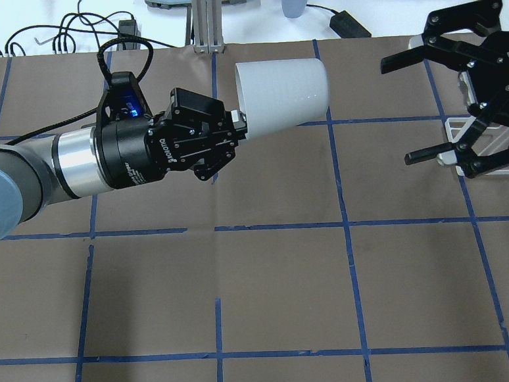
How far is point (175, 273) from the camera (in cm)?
85.0
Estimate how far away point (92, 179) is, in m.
0.501
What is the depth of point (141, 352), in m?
0.795
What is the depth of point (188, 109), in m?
0.455
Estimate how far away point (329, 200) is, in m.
0.898
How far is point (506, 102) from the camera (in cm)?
38.1
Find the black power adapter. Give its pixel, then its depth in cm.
(344, 24), 115.5 cm
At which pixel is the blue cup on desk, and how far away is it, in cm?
(292, 8), 117.9 cm
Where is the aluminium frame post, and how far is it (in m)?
(208, 25), 0.997 m
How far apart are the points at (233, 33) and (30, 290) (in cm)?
82.5
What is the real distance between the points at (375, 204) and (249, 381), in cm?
41.4
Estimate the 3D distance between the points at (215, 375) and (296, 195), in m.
0.378
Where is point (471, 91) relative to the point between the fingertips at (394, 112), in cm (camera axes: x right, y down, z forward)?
5.5, -1.0, -2.7
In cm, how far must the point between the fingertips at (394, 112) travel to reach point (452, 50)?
6.7
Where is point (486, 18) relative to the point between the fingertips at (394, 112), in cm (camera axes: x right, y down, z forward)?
6.7, -7.4, -2.8
